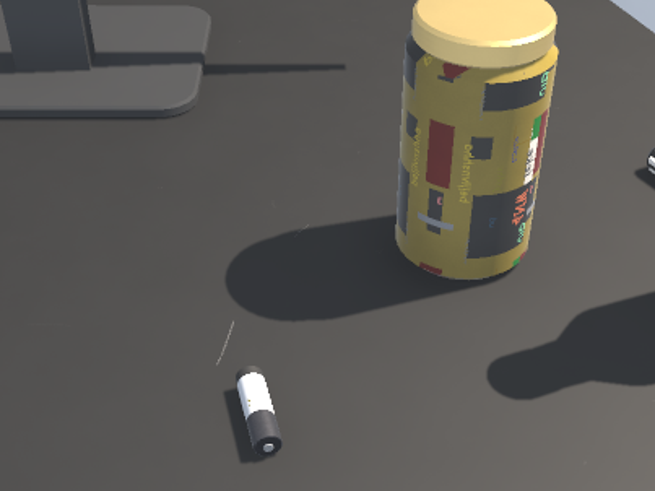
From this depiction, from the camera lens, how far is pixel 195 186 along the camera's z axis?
67.0 centimetres

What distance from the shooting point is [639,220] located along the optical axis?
63.8cm

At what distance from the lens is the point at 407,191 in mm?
574

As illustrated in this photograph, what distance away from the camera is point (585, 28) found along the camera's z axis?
2.803 feet

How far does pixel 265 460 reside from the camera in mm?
483

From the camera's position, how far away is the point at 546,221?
2.090 feet

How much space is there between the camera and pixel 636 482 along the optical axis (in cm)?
47.0
